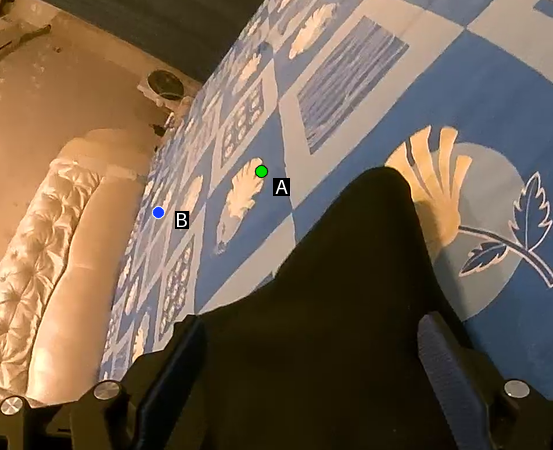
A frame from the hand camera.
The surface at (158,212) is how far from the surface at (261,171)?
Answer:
Roughly 30.9 in.
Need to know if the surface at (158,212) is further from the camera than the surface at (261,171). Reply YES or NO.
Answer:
YES.
